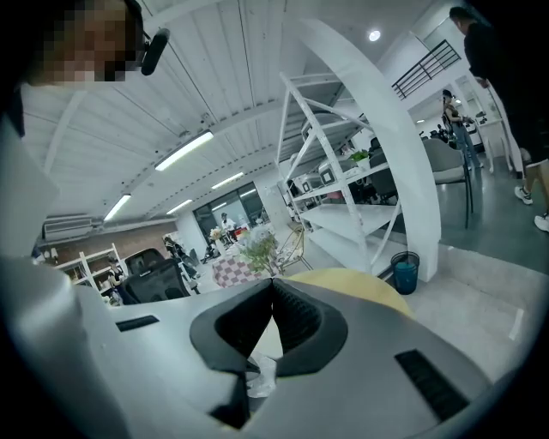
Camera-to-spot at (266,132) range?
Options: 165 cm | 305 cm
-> 305 cm
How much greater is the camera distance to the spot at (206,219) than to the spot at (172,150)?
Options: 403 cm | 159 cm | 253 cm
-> 253 cm
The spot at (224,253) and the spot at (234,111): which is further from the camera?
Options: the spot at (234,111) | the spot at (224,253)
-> the spot at (234,111)
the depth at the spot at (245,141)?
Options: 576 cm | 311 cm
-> 311 cm
